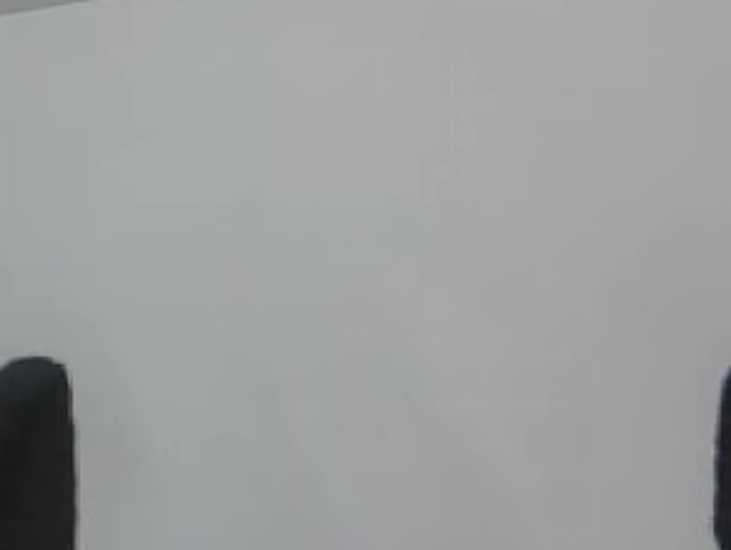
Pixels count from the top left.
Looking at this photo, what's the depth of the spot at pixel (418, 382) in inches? Close to 11.8 inches.
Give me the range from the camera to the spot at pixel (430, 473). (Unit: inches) The camera is 11.0 inches from the spot at pixel (430, 473).
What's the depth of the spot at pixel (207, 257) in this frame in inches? It's roughly 13.2 inches from the lens.
